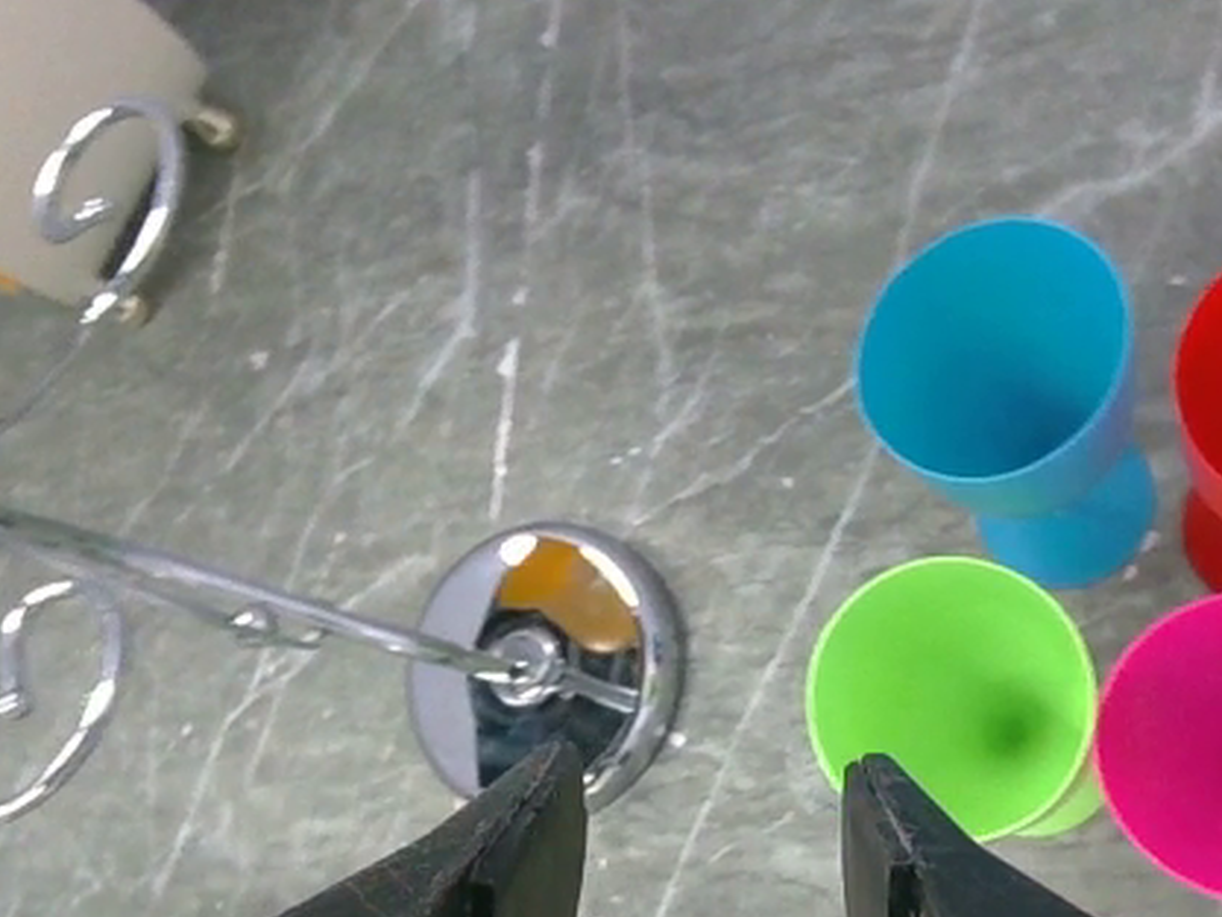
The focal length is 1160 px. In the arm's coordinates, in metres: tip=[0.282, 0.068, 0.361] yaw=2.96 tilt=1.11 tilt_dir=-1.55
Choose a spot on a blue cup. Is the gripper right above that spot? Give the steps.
Blue cup: pixel (1000, 335)
Spot straight below the gripper: (1065, 822)
Gap right in the picture ≈ -0.002 m
Gap up in the picture ≈ 0.163 m
Picture right, in the arm's axes = (cos(yaw), sin(yaw)) = (cos(2.96), sin(2.96)) = (-0.984, 0.181)
Picture up, in the arm's axes = (-sin(yaw), cos(yaw)) = (-0.181, -0.984)
Move = gap right * picture right + gap up * picture up = -0.002 * (-0.984, 0.181) + 0.163 * (-0.181, -0.984) = (-0.028, -0.161) m
New position = tip + move = (0.282, 0.068) + (-0.028, -0.161) = (0.254, -0.093) m
Distance to move = sqrt((-0.028)^2 + (-0.161)^2) = 0.163 m
Lined up (within 0.02 m)? 0.163 >= 0.02, so no
